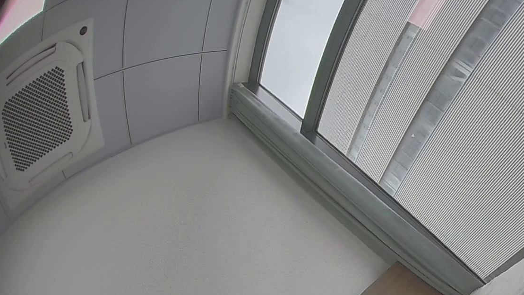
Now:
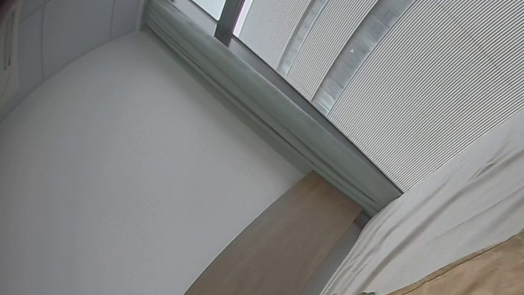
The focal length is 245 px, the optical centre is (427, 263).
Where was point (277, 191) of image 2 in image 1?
[365, 281]
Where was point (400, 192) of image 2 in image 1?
[481, 281]
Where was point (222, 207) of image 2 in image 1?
[314, 294]
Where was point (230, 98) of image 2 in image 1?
[318, 192]
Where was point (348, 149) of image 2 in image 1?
[431, 243]
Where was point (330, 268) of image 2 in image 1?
out of view
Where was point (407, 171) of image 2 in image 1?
[488, 262]
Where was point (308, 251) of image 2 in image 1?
out of view
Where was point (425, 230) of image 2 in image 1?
out of view
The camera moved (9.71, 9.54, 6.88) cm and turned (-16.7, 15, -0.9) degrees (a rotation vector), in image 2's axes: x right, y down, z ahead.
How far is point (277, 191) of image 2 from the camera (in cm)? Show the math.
In image 1: (365, 281)
Lens distortion: too large to triangulate
Depth by eye ≈ 121.4 cm
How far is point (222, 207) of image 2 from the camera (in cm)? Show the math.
In image 1: (314, 294)
Lens distortion: too large to triangulate
Depth by eye ≈ 96.7 cm
